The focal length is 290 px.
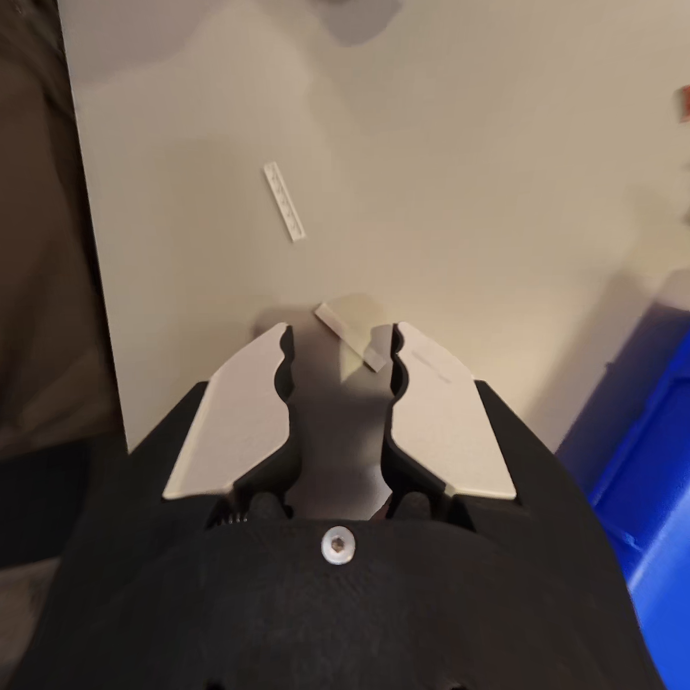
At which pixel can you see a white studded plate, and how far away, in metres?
(283,202), 0.169 metres

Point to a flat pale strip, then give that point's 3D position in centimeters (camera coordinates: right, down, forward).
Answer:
[349,336], at (0.3, -0.5, 16.2)

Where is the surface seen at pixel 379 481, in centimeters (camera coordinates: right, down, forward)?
(1.9, 7.4, 15.6)

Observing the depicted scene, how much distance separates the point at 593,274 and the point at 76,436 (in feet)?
1.085

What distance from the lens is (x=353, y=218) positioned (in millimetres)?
169

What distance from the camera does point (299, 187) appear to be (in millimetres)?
171

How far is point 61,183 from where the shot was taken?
163 mm

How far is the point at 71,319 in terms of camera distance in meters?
0.162

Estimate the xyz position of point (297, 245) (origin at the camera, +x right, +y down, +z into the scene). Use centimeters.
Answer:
(-2.8, -5.8, 16.8)

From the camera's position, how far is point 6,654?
102.1 cm

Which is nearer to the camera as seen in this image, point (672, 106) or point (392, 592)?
point (392, 592)

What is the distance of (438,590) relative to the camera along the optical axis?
4.5 cm

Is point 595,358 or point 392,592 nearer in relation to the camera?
point 392,592

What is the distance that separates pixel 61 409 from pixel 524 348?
27.0 cm

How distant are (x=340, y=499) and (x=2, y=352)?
0.616 ft

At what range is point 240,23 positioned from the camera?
0.180 metres

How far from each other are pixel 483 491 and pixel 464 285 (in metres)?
0.128

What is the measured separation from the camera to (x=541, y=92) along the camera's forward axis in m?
0.175
